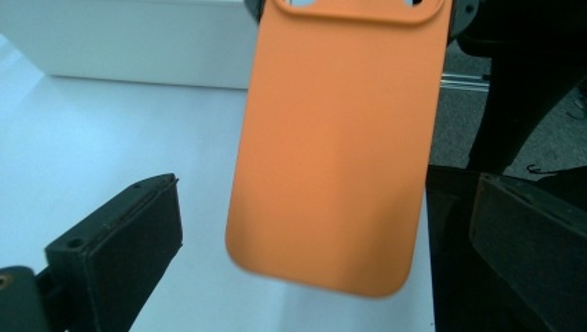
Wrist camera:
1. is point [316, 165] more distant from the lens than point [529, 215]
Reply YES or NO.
YES.
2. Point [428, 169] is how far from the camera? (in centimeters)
I'd estimate 43.9 centimetres.
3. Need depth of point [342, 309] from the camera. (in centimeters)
18.6 centimetres or so.
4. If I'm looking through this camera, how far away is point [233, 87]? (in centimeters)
29.0 centimetres from the camera.
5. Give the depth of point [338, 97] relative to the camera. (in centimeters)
Around 10.8 centimetres.
